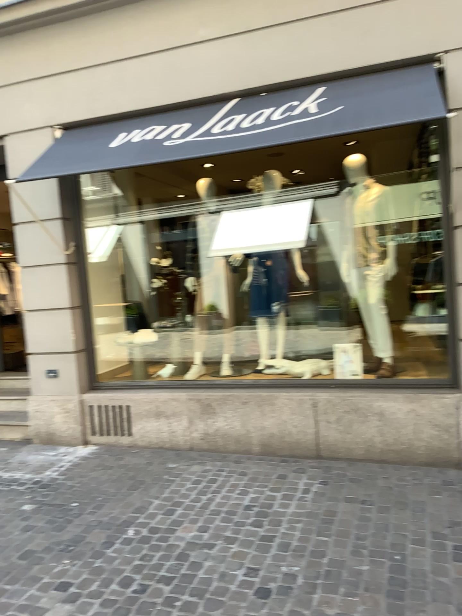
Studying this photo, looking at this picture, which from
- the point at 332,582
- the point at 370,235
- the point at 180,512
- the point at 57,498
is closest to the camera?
the point at 332,582

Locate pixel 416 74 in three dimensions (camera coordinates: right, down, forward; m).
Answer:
(1.28, -1.61, 3.58)

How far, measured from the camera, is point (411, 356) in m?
4.70

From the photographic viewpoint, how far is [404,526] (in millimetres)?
2994

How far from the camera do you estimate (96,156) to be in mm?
3941

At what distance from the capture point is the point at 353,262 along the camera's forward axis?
4426 millimetres

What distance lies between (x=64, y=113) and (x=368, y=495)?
3936mm

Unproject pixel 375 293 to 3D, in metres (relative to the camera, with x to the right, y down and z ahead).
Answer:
(1.22, -0.11, 4.38)

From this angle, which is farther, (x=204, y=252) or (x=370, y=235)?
(x=204, y=252)

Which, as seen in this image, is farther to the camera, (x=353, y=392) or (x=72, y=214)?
(x=72, y=214)

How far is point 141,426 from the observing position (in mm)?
4570

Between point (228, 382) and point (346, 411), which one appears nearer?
point (346, 411)

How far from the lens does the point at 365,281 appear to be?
14.3ft

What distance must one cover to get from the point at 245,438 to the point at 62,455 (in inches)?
63.2

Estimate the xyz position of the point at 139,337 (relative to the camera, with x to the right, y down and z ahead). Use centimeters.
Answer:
(-88, 29, 491)

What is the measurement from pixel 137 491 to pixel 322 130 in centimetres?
282

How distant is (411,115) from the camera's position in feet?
10.9

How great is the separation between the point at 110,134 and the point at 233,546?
3.18m

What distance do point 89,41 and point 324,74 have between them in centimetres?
207

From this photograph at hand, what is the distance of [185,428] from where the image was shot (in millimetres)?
4438

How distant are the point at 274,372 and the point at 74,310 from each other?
192 centimetres

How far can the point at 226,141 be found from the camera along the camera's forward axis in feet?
11.8

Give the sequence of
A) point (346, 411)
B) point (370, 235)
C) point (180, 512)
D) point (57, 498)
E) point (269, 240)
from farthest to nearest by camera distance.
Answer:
point (269, 240)
point (370, 235)
point (346, 411)
point (57, 498)
point (180, 512)
